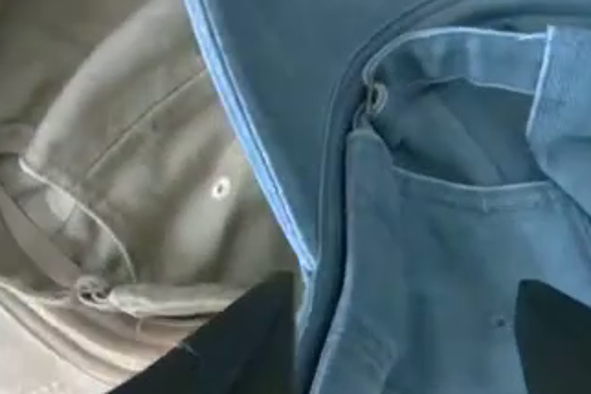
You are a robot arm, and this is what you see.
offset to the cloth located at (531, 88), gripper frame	36 millimetres right, 28 millimetres up, 82 millimetres forward
